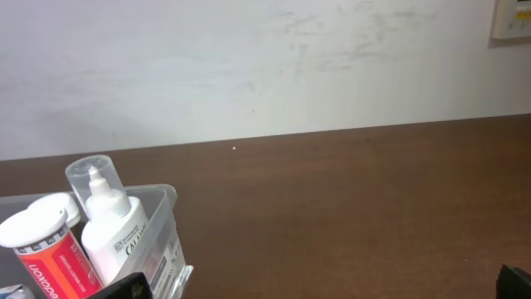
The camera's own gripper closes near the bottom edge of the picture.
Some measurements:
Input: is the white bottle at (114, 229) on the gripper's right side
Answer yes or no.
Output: no
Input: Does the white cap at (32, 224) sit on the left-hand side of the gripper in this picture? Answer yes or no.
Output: yes
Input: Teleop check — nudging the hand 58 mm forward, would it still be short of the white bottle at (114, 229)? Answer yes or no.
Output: yes
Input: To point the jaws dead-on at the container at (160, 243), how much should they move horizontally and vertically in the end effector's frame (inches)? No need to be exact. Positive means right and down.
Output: [-5, 4]
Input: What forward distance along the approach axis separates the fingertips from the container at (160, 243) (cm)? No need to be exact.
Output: 14
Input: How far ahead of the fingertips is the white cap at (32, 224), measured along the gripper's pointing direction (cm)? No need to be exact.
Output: 9
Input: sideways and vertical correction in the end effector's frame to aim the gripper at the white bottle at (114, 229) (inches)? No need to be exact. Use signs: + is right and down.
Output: [-6, 3]
